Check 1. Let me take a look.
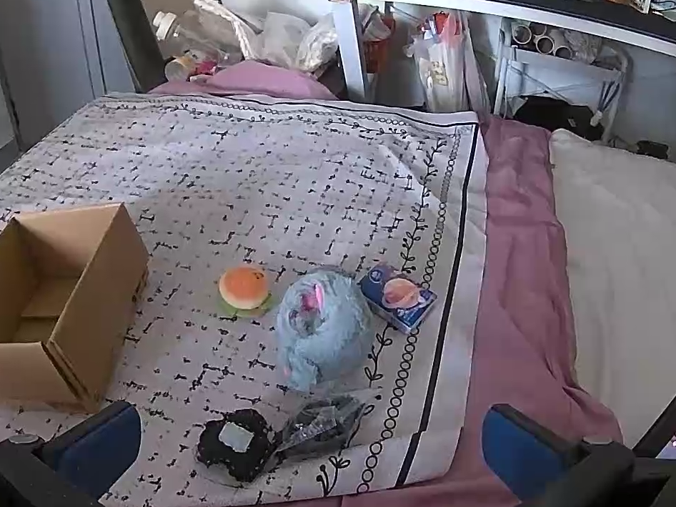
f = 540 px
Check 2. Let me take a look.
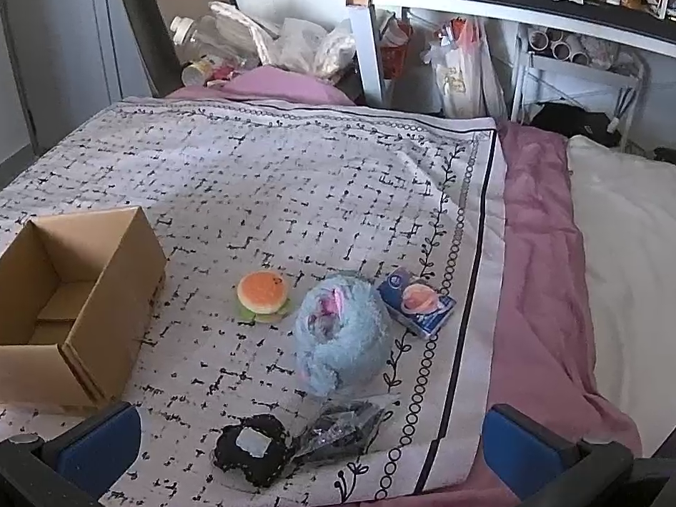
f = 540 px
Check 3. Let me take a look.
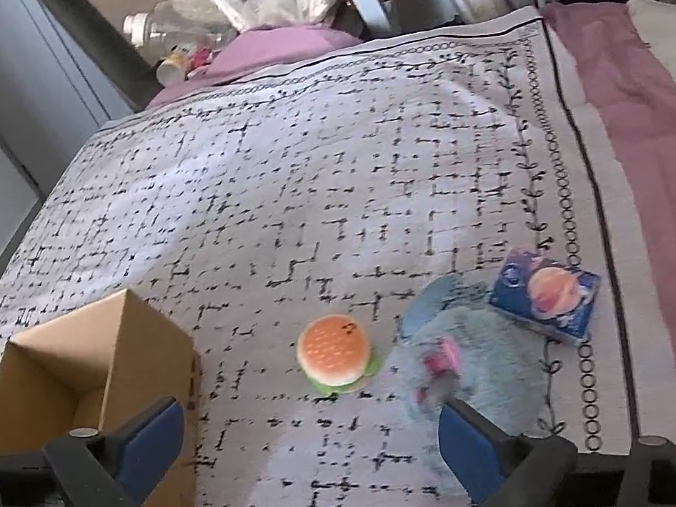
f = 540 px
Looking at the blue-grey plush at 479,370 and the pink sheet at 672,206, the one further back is the pink sheet.
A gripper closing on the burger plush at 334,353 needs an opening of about 50mm.
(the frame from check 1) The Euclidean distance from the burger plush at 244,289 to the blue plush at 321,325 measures 105mm.
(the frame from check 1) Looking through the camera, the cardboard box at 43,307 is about 547mm away.
